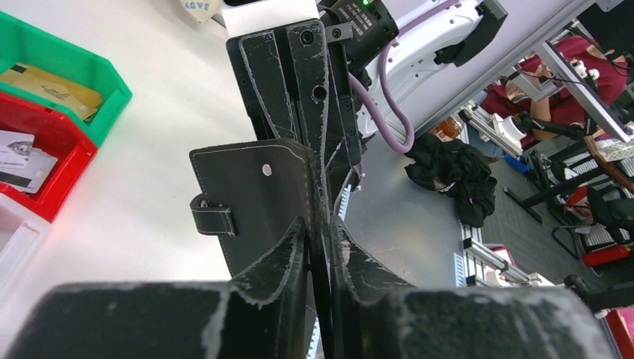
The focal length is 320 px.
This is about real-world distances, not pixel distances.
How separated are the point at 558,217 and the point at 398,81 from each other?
4422 mm

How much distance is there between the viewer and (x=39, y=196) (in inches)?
15.63

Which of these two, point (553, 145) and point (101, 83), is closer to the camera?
point (101, 83)

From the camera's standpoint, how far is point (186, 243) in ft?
1.577

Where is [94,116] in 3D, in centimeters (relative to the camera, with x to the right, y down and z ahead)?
(-33.0, -9.3, 46.5)

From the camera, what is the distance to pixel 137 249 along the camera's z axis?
0.441 metres

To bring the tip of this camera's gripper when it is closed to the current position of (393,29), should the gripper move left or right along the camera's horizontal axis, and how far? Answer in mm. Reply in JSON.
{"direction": "right", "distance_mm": 62}

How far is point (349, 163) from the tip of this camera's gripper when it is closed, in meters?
0.092

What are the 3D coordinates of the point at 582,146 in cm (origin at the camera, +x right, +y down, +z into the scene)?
(317.6, -40.8, 389.6)

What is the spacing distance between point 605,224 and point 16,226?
14.985 ft

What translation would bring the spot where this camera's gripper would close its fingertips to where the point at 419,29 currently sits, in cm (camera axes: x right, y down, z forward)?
(11.7, -19.7, 23.0)

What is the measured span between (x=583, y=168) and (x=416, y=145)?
4150mm

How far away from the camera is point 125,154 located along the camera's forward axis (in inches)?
19.56

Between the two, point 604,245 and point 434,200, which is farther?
point 604,245

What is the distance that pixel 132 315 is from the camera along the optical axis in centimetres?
3.2

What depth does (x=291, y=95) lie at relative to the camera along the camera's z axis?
19.2 centimetres

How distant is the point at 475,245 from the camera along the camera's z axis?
870mm

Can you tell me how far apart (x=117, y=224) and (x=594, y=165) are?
4725 mm

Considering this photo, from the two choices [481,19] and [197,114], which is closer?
[481,19]

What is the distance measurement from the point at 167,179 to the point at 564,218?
471.1 cm

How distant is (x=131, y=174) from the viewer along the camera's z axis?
487 mm

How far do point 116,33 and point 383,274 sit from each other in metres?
0.727

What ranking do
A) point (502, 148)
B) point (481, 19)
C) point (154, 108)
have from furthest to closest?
point (502, 148), point (154, 108), point (481, 19)

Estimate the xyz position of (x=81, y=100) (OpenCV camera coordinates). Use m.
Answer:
(-0.366, -0.122, 0.487)

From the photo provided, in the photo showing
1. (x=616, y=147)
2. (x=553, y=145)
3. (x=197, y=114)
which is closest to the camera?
(x=197, y=114)

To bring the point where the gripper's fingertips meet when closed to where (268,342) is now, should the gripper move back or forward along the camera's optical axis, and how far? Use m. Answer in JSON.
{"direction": "back", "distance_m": 0.103}

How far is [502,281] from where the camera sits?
879mm
